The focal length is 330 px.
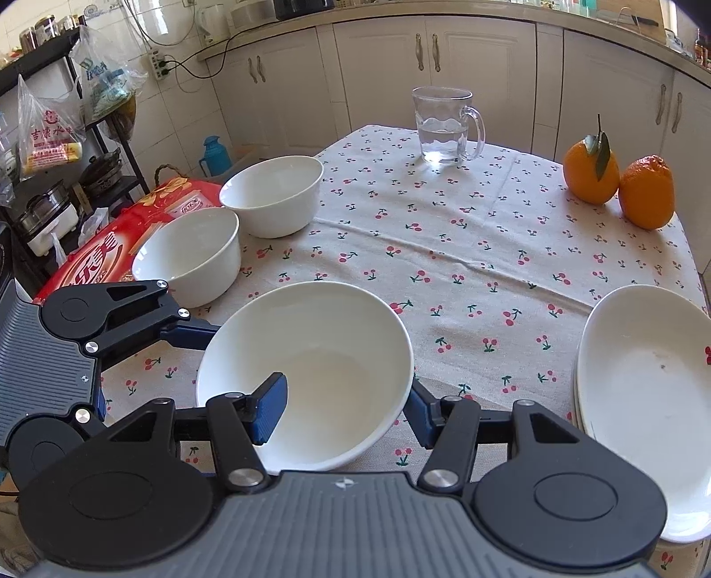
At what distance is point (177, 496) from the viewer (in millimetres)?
46

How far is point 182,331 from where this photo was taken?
17.4cm

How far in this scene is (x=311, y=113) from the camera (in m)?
1.322

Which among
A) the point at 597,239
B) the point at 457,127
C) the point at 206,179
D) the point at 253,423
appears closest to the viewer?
the point at 253,423

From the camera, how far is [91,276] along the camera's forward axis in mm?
426

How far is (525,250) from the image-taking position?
0.272m

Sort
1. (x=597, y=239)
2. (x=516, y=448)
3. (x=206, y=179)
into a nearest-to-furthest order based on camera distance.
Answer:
(x=516, y=448)
(x=597, y=239)
(x=206, y=179)

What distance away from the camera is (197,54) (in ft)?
4.087

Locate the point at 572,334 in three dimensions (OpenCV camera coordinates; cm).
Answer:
(17.3, 2.2, 20.8)

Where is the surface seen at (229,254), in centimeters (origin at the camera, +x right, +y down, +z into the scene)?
(-9.4, -4.2, 26.0)

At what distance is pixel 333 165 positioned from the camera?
43.8cm

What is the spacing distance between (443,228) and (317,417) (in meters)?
0.229

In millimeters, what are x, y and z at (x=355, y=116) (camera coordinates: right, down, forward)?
(48, -789, 1223)

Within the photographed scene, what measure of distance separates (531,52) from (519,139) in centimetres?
32.7

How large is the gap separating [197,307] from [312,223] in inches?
5.80

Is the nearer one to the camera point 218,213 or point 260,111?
point 218,213

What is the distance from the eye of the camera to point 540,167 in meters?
0.378

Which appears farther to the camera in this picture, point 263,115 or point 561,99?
point 263,115

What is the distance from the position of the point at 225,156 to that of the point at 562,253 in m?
1.626

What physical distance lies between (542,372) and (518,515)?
184 mm

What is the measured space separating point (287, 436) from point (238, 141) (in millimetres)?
1954

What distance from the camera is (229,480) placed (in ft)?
0.174

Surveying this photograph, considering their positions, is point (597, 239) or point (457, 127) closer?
point (597, 239)
